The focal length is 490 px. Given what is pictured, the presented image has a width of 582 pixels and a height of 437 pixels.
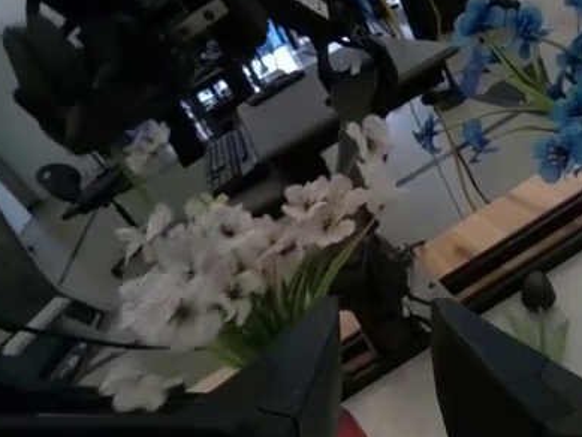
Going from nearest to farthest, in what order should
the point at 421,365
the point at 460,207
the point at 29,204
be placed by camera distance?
the point at 421,365
the point at 460,207
the point at 29,204

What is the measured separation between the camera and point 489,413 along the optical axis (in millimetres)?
69

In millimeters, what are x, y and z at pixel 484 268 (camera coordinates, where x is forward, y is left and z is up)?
(584, -240, -62)

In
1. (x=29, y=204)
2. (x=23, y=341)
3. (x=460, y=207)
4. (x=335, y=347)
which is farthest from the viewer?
(x=29, y=204)

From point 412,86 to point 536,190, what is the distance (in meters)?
0.387

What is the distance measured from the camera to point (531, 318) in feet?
1.637

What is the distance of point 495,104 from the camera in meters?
2.989

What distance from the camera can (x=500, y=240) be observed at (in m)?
0.606

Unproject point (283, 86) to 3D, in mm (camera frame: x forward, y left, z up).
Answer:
(1384, 17, 369)

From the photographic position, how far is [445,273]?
0.620 m

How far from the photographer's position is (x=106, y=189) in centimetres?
359.5

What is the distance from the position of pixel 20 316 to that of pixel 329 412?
83.84 inches

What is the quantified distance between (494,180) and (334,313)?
2.410 metres

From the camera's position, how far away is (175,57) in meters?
0.308

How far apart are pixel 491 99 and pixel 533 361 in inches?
131.35

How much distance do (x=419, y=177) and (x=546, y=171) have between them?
7.872 feet

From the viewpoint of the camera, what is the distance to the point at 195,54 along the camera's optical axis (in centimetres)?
31.6

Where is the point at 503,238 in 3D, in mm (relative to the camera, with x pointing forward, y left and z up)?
(608, -276, -26)

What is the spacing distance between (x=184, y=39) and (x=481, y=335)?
276mm

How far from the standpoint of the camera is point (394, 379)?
535 millimetres

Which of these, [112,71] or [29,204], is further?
[29,204]

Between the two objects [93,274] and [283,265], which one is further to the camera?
[93,274]
